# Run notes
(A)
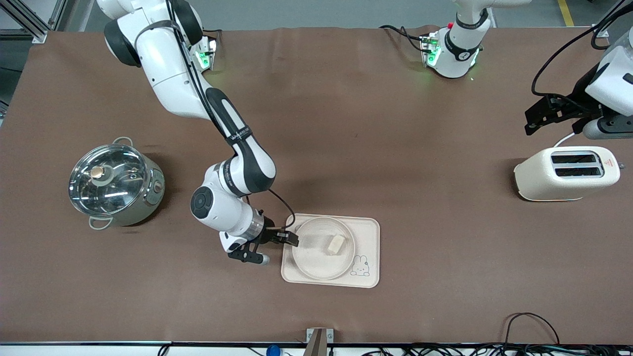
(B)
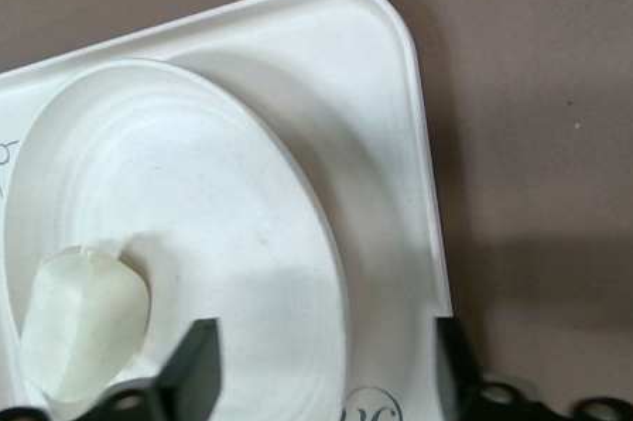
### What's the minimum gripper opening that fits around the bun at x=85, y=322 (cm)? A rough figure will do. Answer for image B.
Approx. 5 cm

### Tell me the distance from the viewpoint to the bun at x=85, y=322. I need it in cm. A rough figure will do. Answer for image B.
Approx. 23 cm

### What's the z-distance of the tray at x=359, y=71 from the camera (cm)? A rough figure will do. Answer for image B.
Approx. 20 cm

